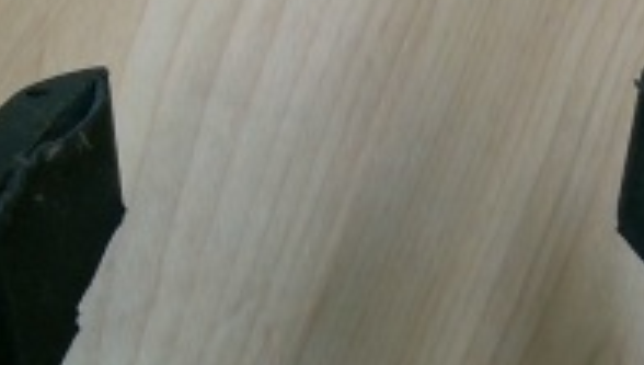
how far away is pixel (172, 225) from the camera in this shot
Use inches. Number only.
5.8
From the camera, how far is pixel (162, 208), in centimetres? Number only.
14.8
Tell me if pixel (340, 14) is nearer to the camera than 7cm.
no
